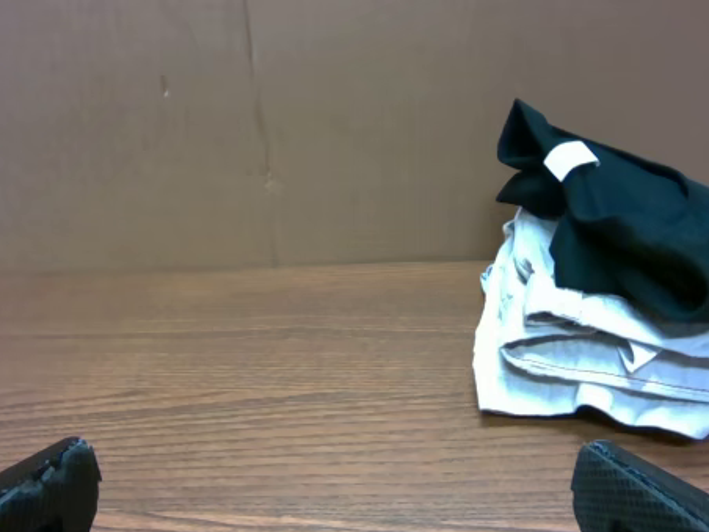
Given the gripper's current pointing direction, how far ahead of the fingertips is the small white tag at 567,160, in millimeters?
I'd say 296 millimeters.

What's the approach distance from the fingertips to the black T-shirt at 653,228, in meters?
Approximately 0.217 meters.

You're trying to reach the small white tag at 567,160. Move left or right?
For the small white tag at 567,160, it's right.

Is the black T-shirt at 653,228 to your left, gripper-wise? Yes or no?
No.

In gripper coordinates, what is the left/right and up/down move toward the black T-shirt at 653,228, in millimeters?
Move the gripper 189 millimeters to the right and 26 millimeters down.

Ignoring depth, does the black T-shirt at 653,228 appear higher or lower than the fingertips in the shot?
The black T-shirt at 653,228 is higher in the shot.

